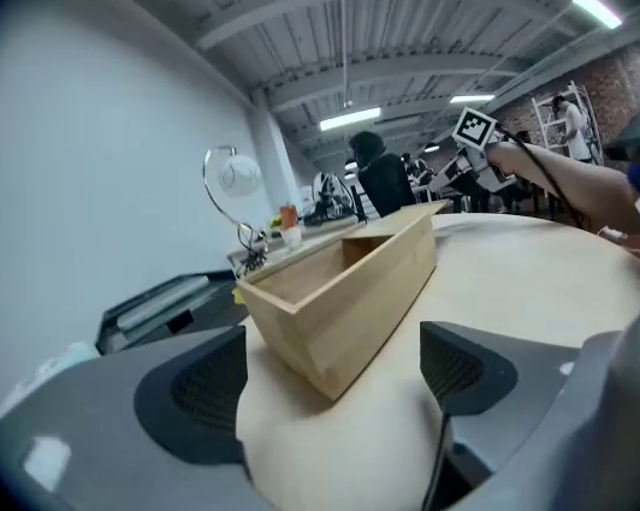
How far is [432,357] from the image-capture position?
67 millimetres

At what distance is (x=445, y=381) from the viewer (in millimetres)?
57

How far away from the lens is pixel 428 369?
0.232 feet

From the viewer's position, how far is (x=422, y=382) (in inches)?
3.97
